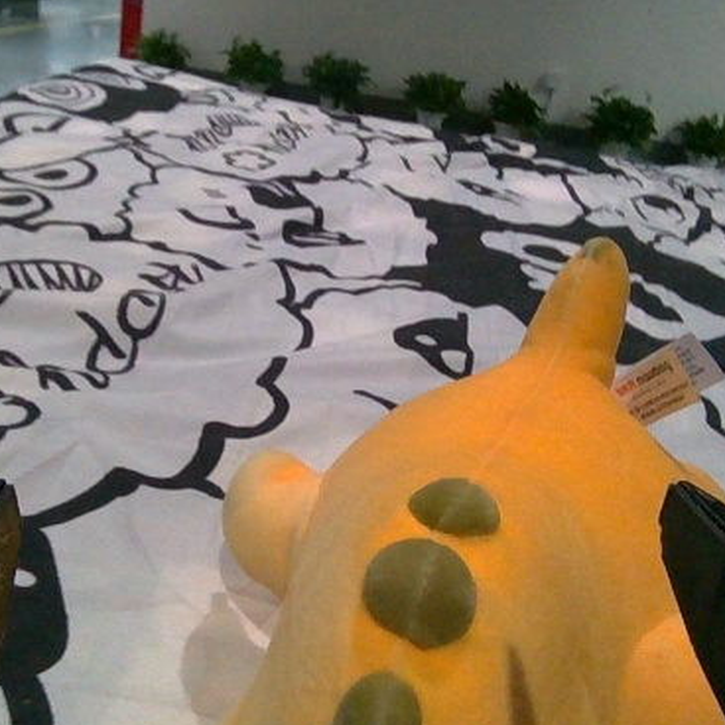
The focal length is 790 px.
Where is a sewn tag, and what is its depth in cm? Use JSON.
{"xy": [660, 385], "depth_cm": 28.3}
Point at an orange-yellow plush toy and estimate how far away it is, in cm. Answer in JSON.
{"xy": [481, 641], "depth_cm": 15.3}
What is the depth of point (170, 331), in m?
0.514
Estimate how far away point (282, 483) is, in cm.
26.9
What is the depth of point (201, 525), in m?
0.347
